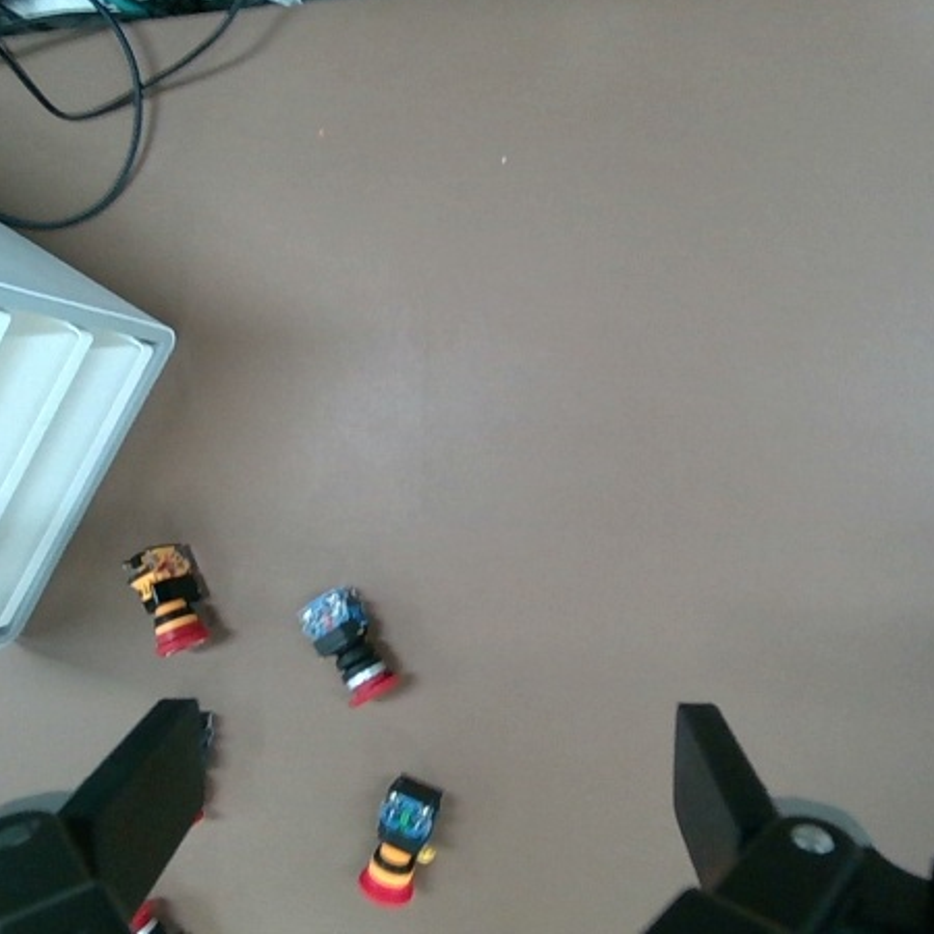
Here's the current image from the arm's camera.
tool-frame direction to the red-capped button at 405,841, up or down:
down
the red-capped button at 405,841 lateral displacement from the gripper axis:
4.5cm left
